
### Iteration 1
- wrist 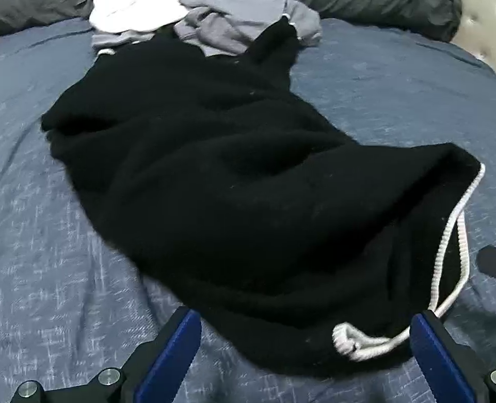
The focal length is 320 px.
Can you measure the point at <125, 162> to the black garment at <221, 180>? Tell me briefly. Roughly 7.1 cm.
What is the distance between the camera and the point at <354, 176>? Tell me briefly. It's roughly 16.5 cm from the lens.
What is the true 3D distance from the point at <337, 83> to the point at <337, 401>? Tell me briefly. About 45.9 cm.
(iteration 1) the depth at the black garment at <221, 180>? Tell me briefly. The depth is 16.4 cm.

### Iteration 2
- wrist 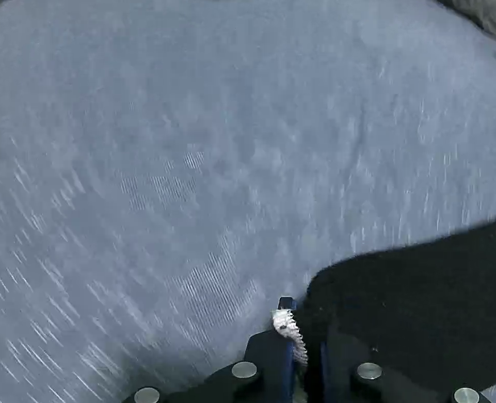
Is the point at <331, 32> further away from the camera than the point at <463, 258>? yes

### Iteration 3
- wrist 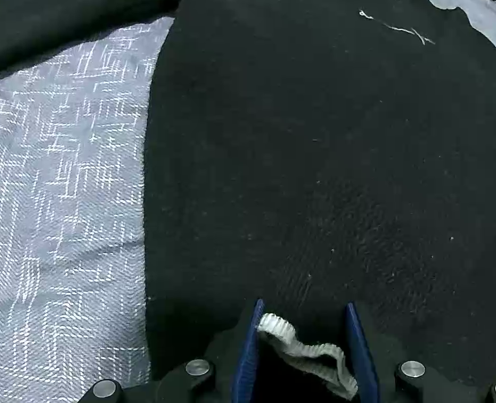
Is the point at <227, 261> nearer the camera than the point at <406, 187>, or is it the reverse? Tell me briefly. Should be the point at <227, 261>.
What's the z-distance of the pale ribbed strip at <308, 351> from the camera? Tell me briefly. 10.5 cm or so.
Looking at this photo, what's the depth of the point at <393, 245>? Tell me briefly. Its depth is about 13.2 cm.

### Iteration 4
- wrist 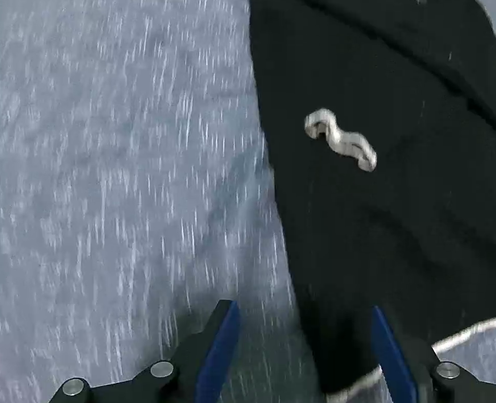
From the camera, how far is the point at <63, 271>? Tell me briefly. Around 15.7 cm.
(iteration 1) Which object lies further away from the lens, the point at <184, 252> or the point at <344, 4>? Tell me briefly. That's the point at <344, 4>.
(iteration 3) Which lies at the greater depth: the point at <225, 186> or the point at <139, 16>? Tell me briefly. Probably the point at <139, 16>.
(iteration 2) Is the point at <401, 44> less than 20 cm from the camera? no
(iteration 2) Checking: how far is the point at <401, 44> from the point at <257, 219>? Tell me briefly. Close to 36.4 cm.
